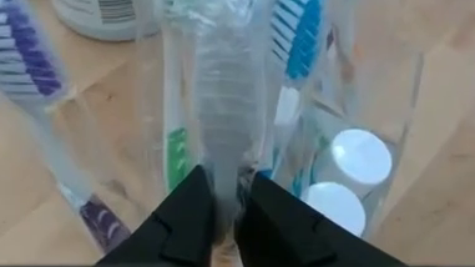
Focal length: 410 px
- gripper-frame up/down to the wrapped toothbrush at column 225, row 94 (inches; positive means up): +1.1
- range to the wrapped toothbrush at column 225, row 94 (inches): 3.5
